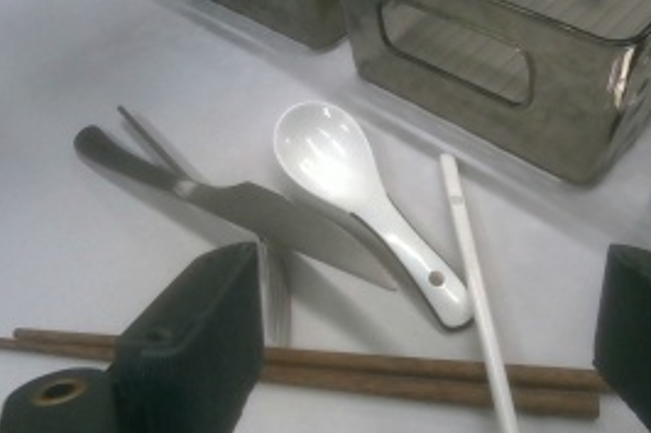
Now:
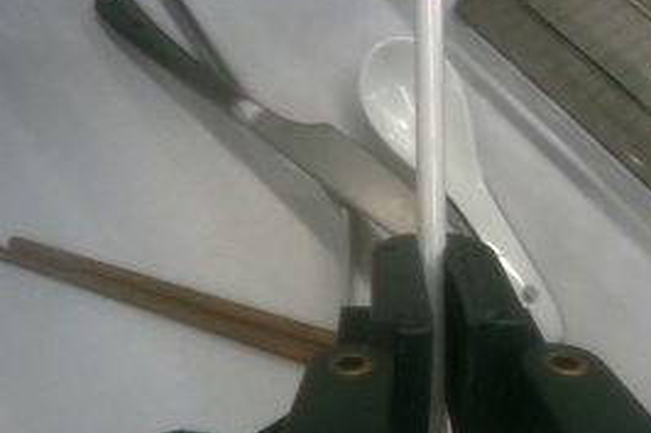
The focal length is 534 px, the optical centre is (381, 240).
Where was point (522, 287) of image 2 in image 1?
[428, 273]
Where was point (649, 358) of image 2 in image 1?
[565, 312]
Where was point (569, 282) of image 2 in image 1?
[481, 264]
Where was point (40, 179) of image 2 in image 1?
[36, 281]
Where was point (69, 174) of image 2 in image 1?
[58, 273]
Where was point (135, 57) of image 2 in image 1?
[106, 173]
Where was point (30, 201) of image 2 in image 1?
[29, 300]
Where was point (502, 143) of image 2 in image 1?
[409, 165]
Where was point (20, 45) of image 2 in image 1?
[20, 186]
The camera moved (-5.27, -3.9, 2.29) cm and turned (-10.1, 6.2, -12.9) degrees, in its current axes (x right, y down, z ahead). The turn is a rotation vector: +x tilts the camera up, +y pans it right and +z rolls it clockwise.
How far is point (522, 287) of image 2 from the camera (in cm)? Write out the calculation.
In image 1: (428, 273)
Lens distortion: small
Without the rotation = (428, 273) rotated by (10.1, -6.2, 12.9) degrees = (373, 182)
Parallax in x = 373 − 522 = -149 px
Pixels from centre = 373 − 381 = -8 px
Depth = (focal length × move right − pixels from centre × move ahead) ÷ parallax = (534 × (-5.27) − (-8) × 2.29) ÷ (-149) = (-2814.18 − (-18.32)) ÷ (-149) = -2795.86 ÷ (-149) = 18.8 cm
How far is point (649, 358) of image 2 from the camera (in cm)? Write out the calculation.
In image 1: (565, 312)
Lens distortion: small
Without the rotation = (565, 312) rotated by (10.1, -6.2, 12.9) degrees = (491, 249)
Parallax in x = 491 − 649 = -158 px
Pixels from centre = 491 − 381 = 110 px
Depth = (focal length × move right − pixels from centre × move ahead) ÷ parallax = (534 × (-5.27) − 110 × 2.29) ÷ (-158) = (-2814.18 − 251.9) ÷ (-158) = -3066.08 ÷ (-158) = 19.4 cm
